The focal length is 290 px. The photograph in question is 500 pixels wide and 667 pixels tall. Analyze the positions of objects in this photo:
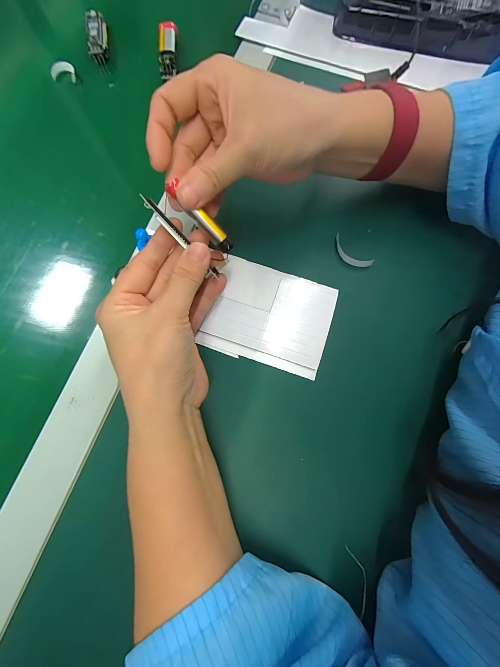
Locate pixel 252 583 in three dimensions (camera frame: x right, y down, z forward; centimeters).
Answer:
(0.1, 13.7, 15.7)

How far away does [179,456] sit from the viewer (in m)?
0.16

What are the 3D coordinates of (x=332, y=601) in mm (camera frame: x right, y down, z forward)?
(53, 171, 183)

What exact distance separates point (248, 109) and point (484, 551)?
0.828 ft

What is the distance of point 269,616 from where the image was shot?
0.15 meters

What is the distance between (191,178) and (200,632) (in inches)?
9.23

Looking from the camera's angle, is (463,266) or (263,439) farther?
(463,266)

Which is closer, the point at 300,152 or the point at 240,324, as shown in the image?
the point at 300,152

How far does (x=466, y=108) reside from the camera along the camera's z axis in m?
0.19

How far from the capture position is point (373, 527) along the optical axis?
0.20 metres

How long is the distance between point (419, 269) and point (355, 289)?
6.0 cm

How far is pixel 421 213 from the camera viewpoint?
261 mm

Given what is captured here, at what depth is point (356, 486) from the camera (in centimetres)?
20.9

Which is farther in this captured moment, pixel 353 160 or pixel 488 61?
pixel 488 61

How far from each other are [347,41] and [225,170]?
0.29 meters

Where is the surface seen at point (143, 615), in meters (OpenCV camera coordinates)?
(-0.053, 0.141, 0.143)

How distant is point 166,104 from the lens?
170 millimetres

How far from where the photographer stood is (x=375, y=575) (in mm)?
194

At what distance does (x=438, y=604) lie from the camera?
0.14 meters

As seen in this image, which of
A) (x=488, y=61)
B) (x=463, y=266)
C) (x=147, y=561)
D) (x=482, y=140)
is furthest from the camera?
(x=488, y=61)

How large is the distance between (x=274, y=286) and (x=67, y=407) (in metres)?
0.19

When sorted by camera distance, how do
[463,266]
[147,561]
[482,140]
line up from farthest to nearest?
[463,266], [482,140], [147,561]

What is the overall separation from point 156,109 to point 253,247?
0.389 ft
